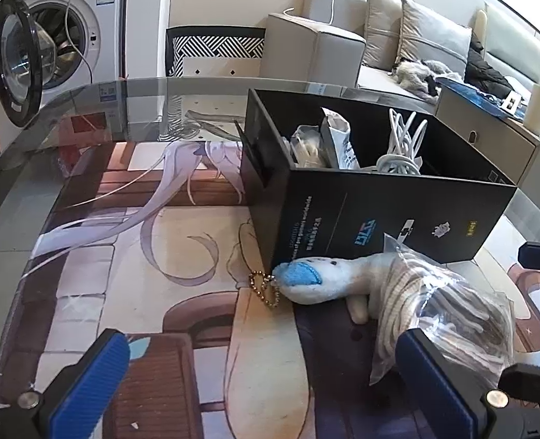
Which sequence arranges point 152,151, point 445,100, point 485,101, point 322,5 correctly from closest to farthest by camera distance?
point 152,151, point 485,101, point 445,100, point 322,5

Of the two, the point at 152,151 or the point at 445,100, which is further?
the point at 445,100

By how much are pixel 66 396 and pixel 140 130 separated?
309 mm

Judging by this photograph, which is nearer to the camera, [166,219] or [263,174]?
[263,174]

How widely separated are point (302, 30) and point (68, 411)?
47.76 inches

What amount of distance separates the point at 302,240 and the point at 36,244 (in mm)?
174

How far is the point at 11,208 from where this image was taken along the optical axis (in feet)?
0.645

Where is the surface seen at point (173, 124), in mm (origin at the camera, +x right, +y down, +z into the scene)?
(-110, -110, 343)

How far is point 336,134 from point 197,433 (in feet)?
0.536

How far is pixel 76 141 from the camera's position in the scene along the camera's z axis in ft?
0.942

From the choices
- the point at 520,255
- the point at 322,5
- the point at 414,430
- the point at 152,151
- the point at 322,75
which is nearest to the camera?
the point at 414,430

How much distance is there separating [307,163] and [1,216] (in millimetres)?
238

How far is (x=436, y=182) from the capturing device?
157 mm

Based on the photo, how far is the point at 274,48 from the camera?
4.424ft

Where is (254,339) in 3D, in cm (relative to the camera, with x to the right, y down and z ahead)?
(-0.7, 6.0, 15.0)

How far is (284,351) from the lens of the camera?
14.7 centimetres

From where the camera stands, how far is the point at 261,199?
0.189 meters

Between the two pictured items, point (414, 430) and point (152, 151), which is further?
point (152, 151)

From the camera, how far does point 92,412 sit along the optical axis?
70mm

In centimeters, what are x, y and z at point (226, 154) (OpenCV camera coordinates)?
(-4.0, -6.0, 28.9)

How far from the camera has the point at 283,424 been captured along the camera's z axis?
118 mm

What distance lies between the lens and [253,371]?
137 millimetres

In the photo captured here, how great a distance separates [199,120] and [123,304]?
0.264 meters
